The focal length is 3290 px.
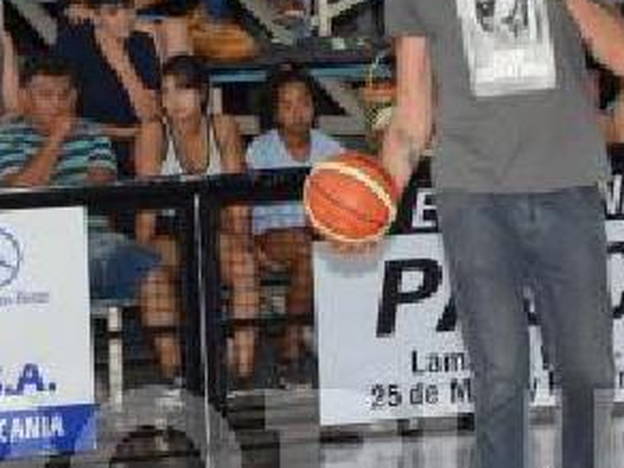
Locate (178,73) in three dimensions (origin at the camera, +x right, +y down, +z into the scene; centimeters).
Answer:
(-67, -80, 1639)

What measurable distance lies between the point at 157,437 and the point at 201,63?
366cm

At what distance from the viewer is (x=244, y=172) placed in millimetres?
14552

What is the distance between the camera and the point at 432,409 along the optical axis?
14.6 meters

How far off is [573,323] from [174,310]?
5.11 meters

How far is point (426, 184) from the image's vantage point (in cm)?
1458

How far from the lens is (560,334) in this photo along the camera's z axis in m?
9.45

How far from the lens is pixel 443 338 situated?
47.8ft

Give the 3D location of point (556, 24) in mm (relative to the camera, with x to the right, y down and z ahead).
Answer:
(698, -597, 9357)

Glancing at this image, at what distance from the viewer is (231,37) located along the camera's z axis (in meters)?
18.6

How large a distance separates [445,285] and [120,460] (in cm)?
167

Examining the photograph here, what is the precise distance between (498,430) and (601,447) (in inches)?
171

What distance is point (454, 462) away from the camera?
13649mm

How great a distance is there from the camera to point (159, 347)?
14397 mm

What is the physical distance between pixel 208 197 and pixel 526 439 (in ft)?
16.9

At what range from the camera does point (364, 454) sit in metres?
14.0

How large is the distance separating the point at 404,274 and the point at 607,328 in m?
5.04

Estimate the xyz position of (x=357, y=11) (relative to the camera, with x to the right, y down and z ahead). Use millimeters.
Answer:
(292, -1411, 20834)
